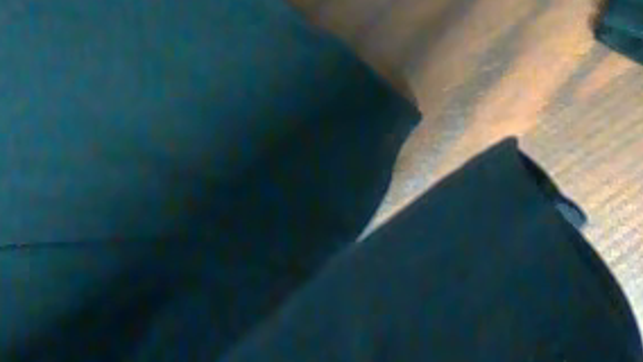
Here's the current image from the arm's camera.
The depth at pixel <59, 59> is 24.3cm.
Relative to the camera, pixel <508, 125> sits at a depth of 22.7cm.
Pixel <592, 193> lies at roughly 22.5cm from the camera.
From the viewpoint of this photo, pixel <148, 186> is 24.6cm away.
The actual distance between pixel <508, 125> and pixel <304, 107> is close to 6.4cm.
Measured from the camera, pixel <268, 179> is 24.0cm away.
The photo places pixel <304, 107> at a depth of 23.4cm.
From where the picture was taken, pixel <252, 5> is about 23.1cm away.
